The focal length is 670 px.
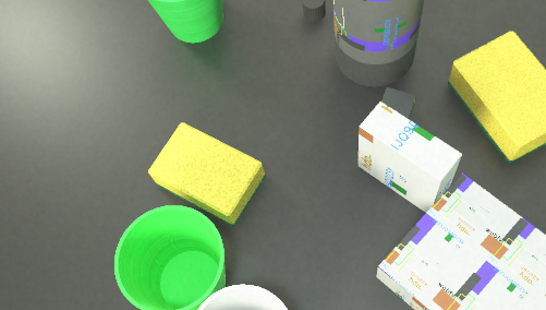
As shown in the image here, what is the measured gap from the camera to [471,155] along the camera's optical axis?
0.598 m

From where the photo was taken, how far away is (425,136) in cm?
52.0

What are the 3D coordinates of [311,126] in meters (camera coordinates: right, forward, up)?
(0.036, 0.626, 0.027)

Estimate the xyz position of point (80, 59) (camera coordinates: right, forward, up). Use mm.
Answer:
(-198, 684, 98)

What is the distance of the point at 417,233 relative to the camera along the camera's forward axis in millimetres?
536

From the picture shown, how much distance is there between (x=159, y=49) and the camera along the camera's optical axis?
67.9cm

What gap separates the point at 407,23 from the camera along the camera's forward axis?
1.815 ft

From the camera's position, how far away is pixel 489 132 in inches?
23.35

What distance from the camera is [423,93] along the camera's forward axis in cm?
62.7

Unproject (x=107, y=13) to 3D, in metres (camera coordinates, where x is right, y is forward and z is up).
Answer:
(-0.174, 0.704, 0.148)

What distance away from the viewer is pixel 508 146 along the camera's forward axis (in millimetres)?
573

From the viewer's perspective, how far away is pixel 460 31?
65.0cm
